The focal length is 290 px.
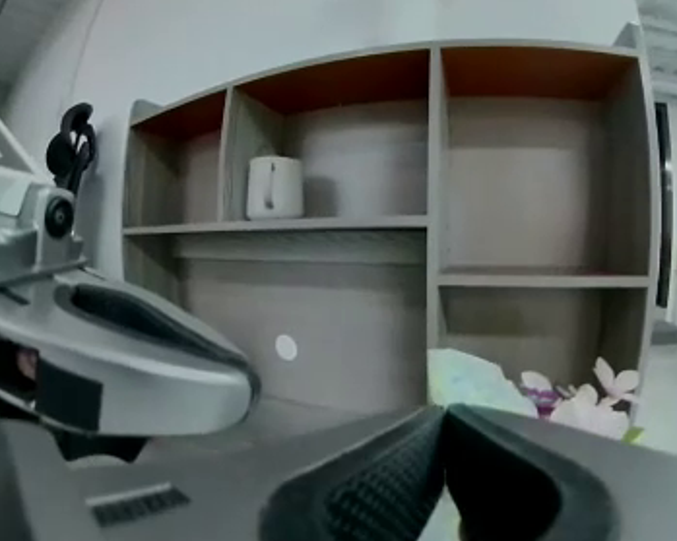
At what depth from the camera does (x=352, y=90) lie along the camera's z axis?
41.1 centimetres

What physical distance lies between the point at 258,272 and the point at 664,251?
3639 millimetres

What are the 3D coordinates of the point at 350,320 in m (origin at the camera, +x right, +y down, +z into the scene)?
(0.018, 0.086, 0.507)

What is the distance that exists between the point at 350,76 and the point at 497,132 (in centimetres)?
23.1

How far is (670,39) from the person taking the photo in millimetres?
904

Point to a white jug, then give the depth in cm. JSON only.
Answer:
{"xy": [270, 187], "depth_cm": 42.5}

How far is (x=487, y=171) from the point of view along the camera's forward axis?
1.237 feet

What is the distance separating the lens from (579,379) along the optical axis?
338 millimetres

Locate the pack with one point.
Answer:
(474,384)

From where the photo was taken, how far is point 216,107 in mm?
489

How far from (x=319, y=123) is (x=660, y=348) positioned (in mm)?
3304

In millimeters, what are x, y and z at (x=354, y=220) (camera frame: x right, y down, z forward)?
(17, -58, 341)

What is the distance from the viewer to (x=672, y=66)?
1.203 metres

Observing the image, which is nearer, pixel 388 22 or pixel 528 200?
pixel 388 22

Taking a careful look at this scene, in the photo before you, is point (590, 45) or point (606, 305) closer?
point (590, 45)

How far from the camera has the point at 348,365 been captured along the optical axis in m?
0.521

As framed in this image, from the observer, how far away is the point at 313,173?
508 millimetres

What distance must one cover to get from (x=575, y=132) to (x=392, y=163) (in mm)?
290

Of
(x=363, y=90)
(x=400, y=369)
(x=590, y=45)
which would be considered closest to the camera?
(x=590, y=45)
